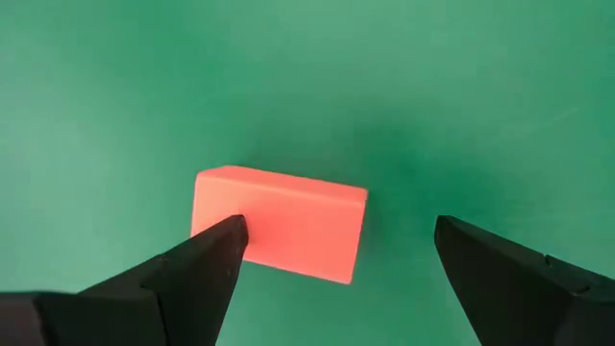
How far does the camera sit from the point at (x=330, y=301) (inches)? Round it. 5 in.
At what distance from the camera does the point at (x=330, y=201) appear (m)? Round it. 0.10 m.
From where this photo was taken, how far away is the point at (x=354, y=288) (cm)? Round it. 13 cm.
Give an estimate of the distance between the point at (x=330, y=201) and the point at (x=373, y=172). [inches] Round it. 1 in.
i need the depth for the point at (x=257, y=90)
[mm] 121 mm.
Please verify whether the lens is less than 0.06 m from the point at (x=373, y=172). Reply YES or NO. NO.
